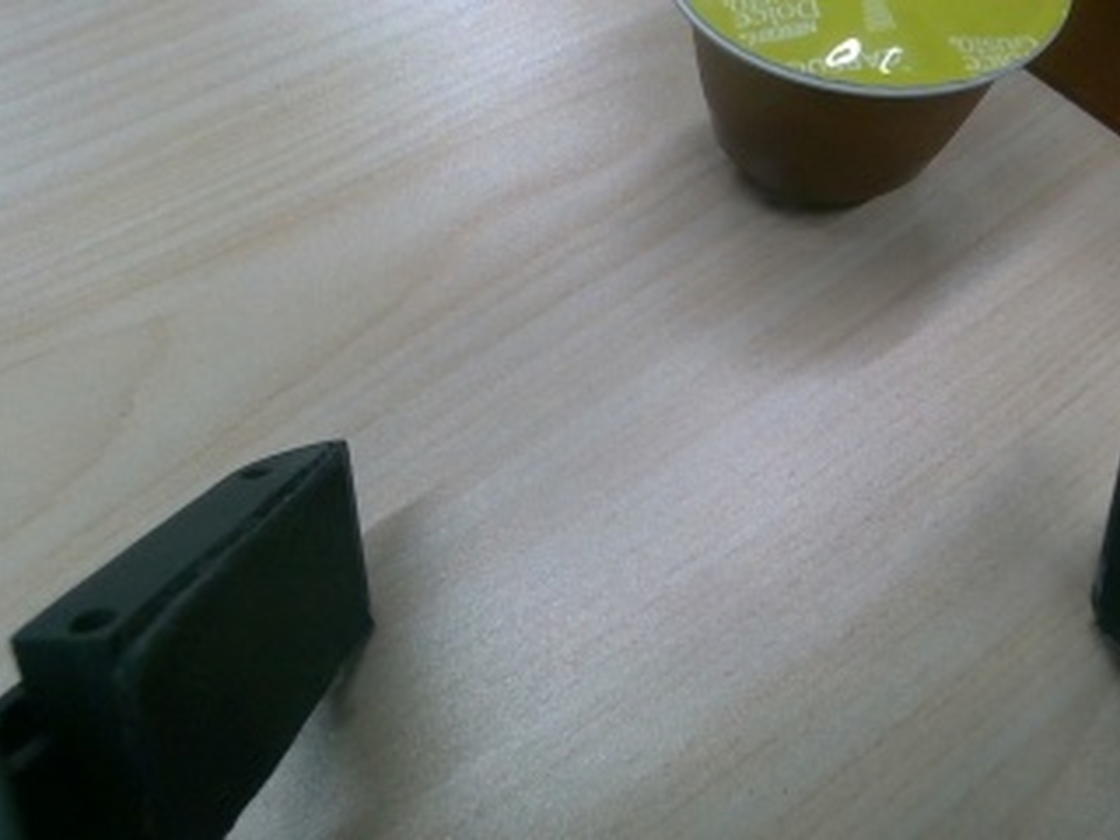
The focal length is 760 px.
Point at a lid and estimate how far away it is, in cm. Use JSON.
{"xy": [880, 47], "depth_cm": 9.3}
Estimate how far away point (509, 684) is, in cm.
9.8
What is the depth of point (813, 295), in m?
0.12
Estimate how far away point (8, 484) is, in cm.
10.9
